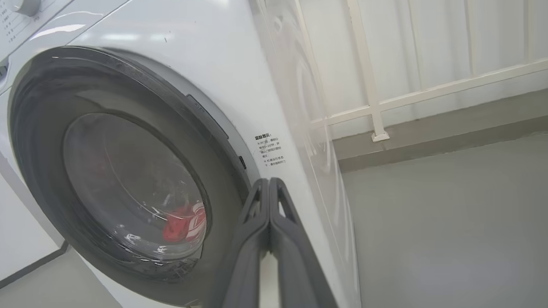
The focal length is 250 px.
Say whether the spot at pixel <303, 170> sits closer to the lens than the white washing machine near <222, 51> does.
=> No
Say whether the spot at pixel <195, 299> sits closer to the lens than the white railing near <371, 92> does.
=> Yes
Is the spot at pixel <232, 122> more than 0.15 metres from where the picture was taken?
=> Yes
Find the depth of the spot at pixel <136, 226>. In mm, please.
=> About 517 millimetres
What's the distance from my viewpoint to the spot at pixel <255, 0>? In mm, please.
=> About 278 millimetres
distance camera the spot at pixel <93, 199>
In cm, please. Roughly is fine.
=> About 48 centimetres
